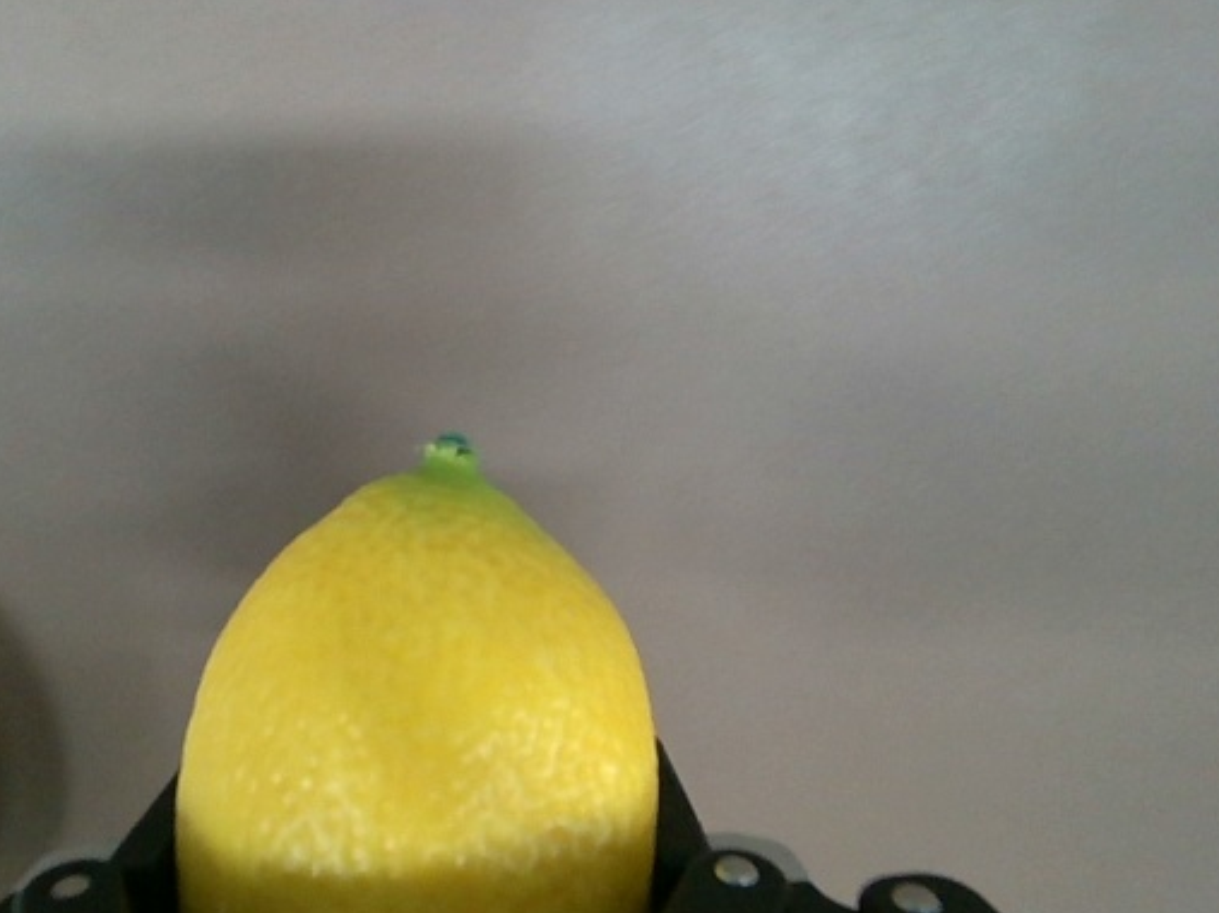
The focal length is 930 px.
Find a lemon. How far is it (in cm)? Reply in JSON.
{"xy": [419, 789], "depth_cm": 10.8}
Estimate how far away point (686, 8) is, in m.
0.241
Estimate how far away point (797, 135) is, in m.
0.248
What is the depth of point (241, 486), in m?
0.285
